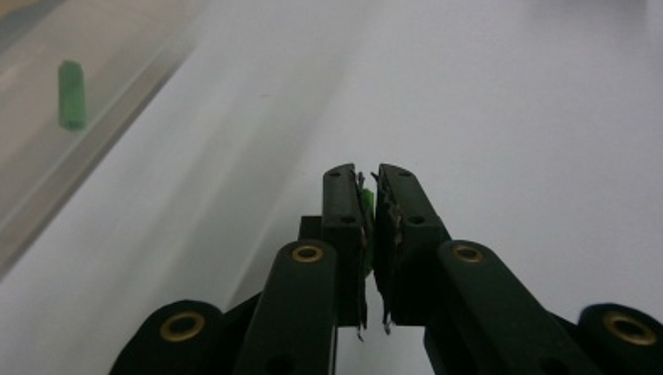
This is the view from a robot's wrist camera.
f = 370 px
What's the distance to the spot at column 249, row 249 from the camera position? Close to 125mm.
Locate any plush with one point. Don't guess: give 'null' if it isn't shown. null
